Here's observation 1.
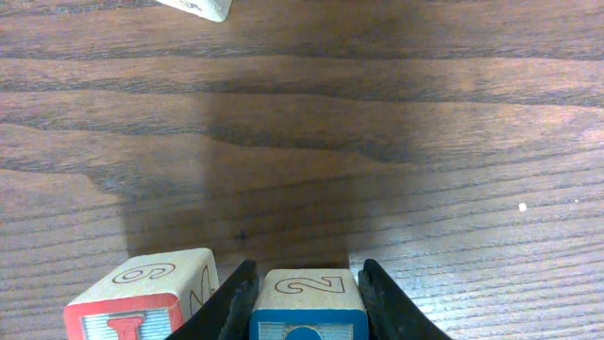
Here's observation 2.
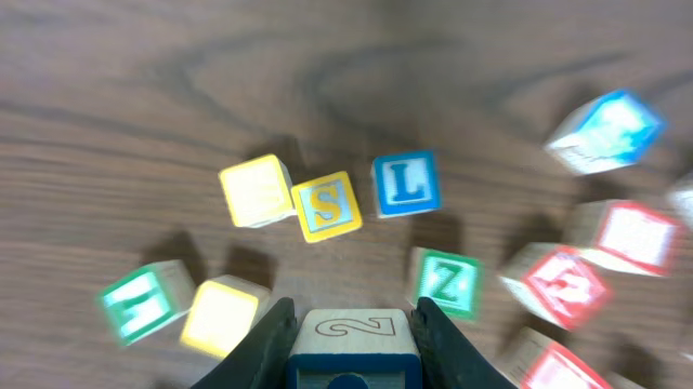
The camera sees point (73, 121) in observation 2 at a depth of 0.217 m.
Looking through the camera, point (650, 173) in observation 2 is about 0.210 m away.
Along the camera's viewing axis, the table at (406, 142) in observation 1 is 0.103 m out.
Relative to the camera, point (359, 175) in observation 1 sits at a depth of 0.104 m.
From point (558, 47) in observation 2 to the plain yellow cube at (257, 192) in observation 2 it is 0.206 m.
